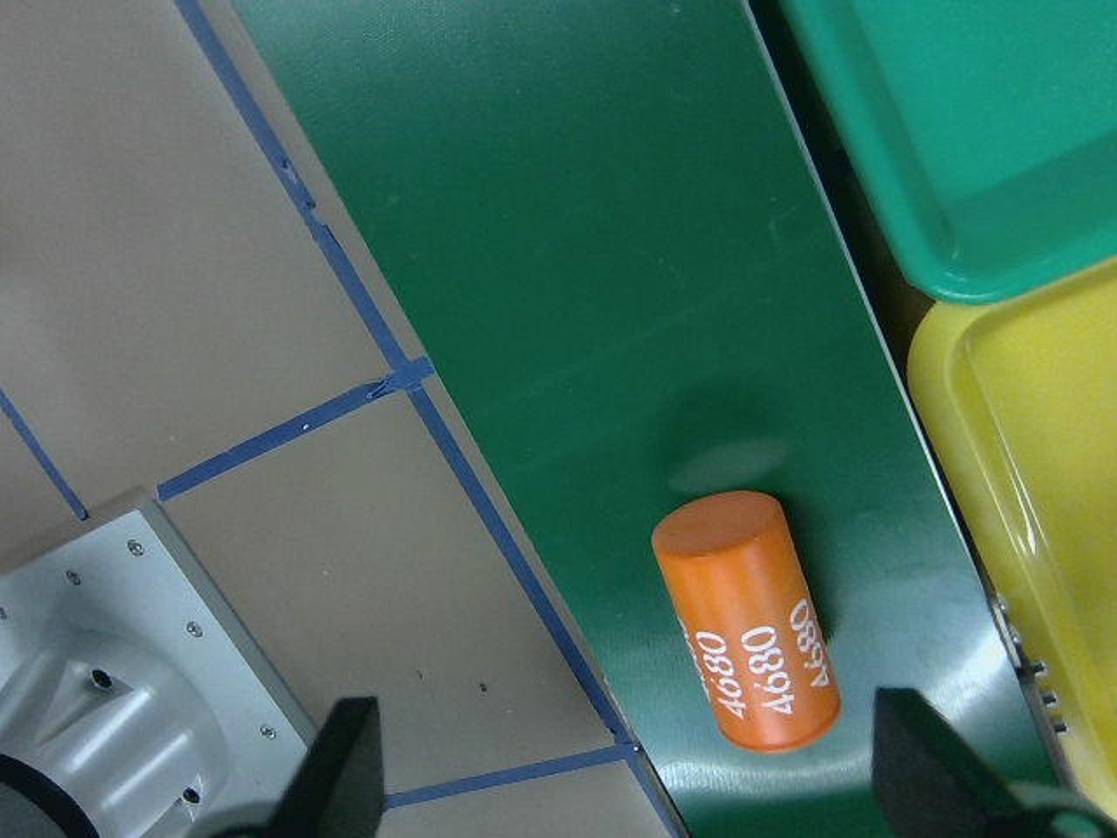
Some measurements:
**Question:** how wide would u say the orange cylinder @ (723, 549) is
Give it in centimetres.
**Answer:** roughly 4.4 centimetres

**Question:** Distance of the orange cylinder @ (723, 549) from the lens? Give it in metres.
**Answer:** 0.262 metres, roughly.

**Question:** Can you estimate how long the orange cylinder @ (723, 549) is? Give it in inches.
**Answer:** Looks like 3.6 inches.

